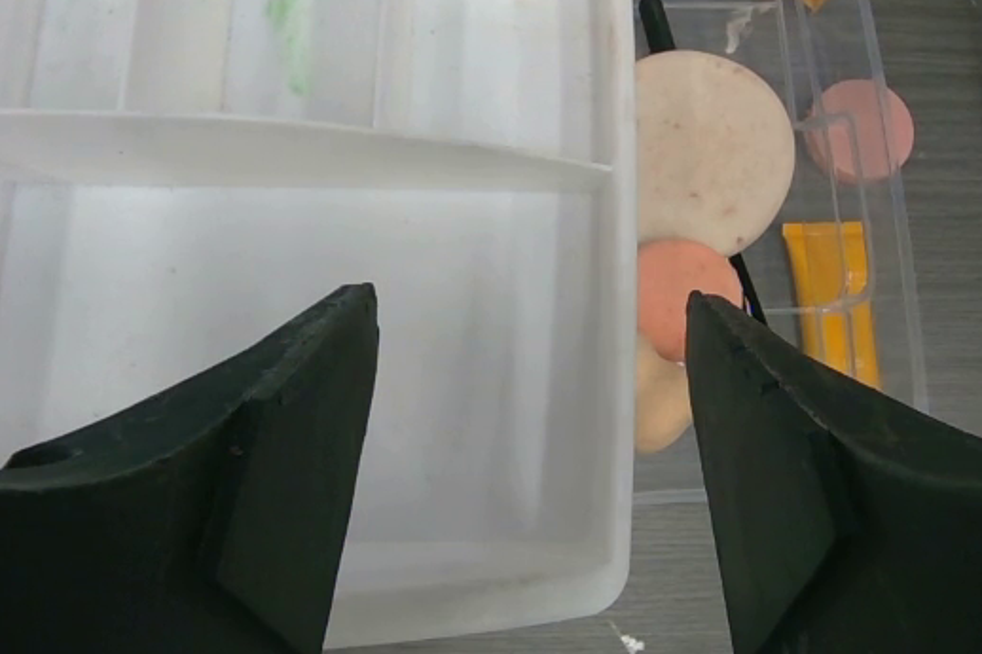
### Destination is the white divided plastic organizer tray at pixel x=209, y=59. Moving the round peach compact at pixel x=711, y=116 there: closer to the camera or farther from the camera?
closer

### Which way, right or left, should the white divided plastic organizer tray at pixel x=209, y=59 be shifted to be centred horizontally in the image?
right

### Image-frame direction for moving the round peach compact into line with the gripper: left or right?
left

